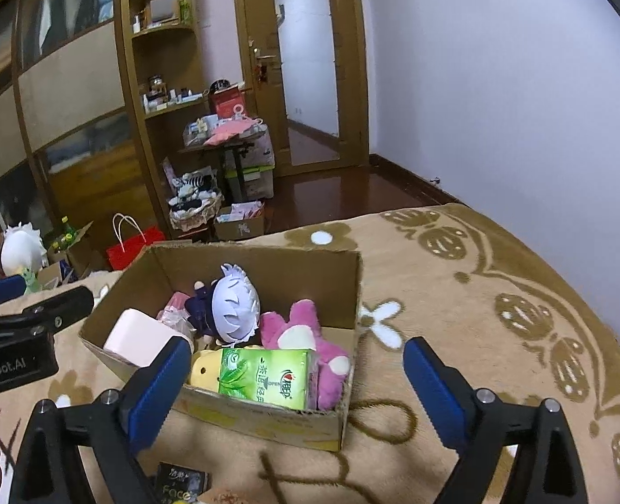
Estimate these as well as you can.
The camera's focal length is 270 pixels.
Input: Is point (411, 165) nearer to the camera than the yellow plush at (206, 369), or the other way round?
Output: The yellow plush at (206, 369).
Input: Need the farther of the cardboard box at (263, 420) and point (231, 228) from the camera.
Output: Point (231, 228).
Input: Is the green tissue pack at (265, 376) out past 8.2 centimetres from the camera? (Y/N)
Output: Y.
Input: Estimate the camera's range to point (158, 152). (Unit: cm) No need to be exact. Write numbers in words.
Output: One hundred nineteen centimetres.
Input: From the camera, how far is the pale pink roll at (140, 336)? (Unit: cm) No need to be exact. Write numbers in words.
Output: Twenty centimetres.
